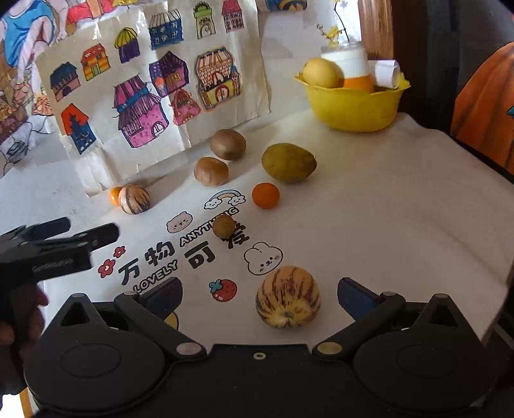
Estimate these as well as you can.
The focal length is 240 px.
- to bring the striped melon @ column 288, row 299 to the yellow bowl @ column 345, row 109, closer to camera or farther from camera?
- Farther.
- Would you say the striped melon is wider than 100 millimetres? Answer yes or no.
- No.
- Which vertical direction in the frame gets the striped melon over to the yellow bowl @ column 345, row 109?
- Up.
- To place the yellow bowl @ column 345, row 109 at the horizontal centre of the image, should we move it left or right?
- Left.
